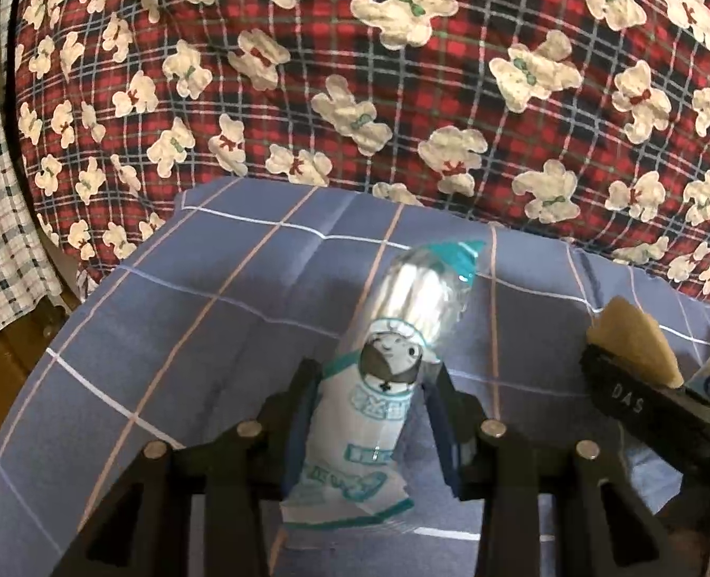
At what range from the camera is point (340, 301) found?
203 millimetres

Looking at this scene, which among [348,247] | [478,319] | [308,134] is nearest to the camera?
[478,319]

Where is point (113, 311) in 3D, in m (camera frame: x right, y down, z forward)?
(-0.166, 0.016, 0.176)

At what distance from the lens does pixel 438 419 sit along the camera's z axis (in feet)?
0.279

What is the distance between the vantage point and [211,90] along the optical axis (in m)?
0.270

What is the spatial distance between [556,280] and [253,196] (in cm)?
29.2

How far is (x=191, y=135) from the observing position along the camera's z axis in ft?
1.044

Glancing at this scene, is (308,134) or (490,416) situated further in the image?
(308,134)

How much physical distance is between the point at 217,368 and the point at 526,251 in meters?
0.263

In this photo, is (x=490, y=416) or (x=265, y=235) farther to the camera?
(x=265, y=235)

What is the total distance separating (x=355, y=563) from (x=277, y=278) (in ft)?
0.571

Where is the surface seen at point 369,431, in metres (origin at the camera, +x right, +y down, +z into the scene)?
(0.004, 0.038, 0.081)

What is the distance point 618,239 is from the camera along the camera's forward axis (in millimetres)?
255

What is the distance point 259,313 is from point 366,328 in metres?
0.112

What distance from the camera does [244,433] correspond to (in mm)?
73

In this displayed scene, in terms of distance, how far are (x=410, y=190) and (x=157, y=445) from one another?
291mm

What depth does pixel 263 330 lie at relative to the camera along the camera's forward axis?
0.593 ft

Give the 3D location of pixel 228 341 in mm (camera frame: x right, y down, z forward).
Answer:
(-72, 30, 172)

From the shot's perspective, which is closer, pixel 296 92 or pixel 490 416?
pixel 490 416

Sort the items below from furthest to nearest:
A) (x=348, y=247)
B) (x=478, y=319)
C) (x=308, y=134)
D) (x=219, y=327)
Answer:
1. (x=308, y=134)
2. (x=348, y=247)
3. (x=478, y=319)
4. (x=219, y=327)

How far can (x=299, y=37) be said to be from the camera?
0.657 feet

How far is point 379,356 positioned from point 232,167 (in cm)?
33.2

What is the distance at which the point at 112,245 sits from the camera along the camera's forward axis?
43.6cm
